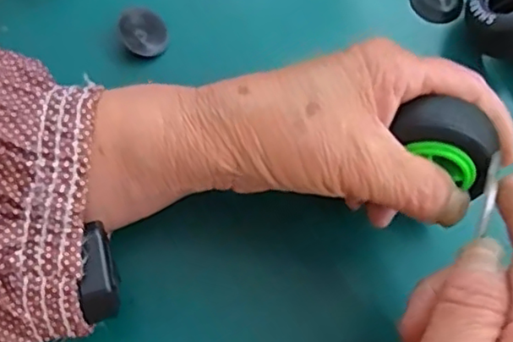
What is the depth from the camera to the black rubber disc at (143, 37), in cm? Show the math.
Edges: (142, 7), (142, 59)
True size across the line of sight: about 2.7 cm
Apparent size = 59 - 7 = 52 px
Focal length: about 600 px
Depth = focal length * true size / apparent size = 600 * 2.7 / 52 = 31.2 cm
